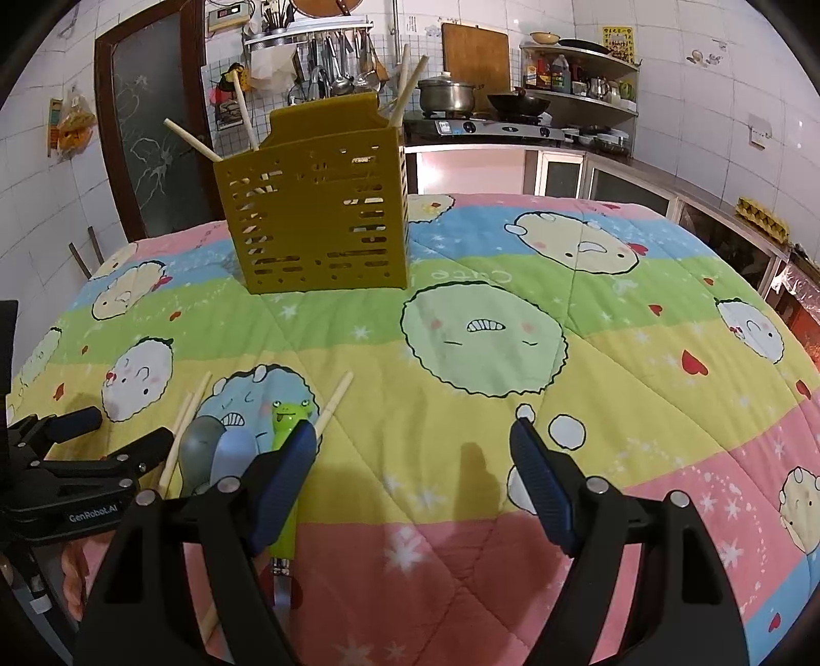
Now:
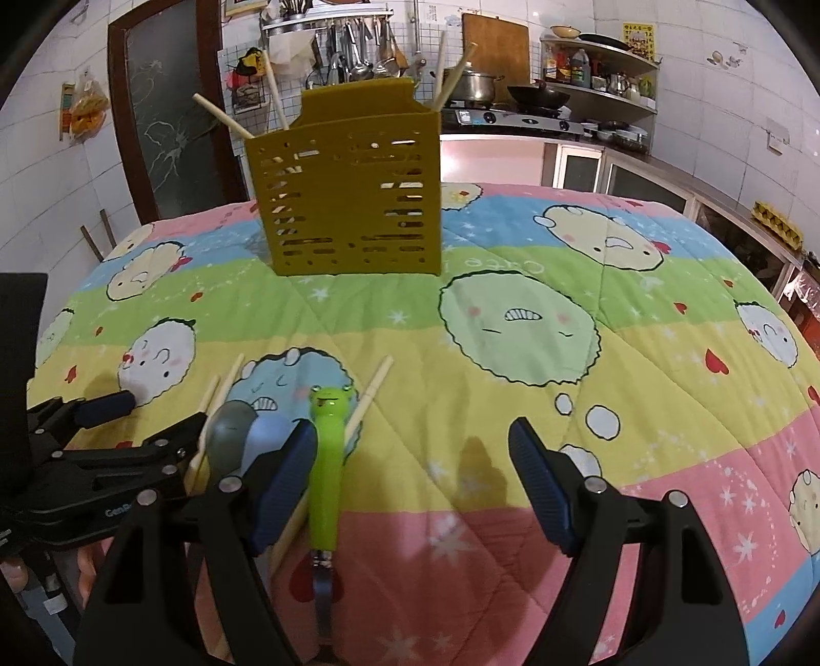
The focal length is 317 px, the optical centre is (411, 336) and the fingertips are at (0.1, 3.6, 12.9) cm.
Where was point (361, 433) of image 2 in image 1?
[321, 447]
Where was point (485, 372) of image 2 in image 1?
[444, 384]
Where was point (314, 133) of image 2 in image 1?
[279, 153]
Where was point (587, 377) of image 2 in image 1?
[551, 386]
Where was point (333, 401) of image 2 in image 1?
[291, 416]
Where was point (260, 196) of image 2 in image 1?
[229, 217]
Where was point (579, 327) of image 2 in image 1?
[545, 335]
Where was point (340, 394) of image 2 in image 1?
[298, 409]
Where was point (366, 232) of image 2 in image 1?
[332, 248]
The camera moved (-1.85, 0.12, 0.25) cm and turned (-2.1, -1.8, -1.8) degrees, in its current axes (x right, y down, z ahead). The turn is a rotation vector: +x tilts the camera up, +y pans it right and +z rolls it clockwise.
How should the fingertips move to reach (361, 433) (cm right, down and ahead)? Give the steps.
Same point in image 1: (321, 447)
Lens distortion: too large to triangulate
Estimated depth ≈ 15.2 cm
Right of the camera ≈ -2.5 cm
Down from the camera ≈ 4.9 cm
Offset = (right, down, depth) - fingertips = (-2.5, 4.9, 15.2) - (0.1, 3.6, 12.9) = (-2.6, 1.3, 2.3) cm
Is that point where the fingertips would close? no
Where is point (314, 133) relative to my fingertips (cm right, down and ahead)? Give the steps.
Same point in image 1: (279, 153)
Lens distortion: too large to triangulate
Estimated depth ≈ 18.4 cm
Right of the camera ≈ -6.9 cm
Down from the camera ≈ -14.5 cm
Offset = (right, down, depth) - fingertips = (-6.9, -14.5, 18.4) - (0.1, 3.6, 12.9) = (-7.0, -18.1, 5.5) cm
Is that point where the fingertips would close? no
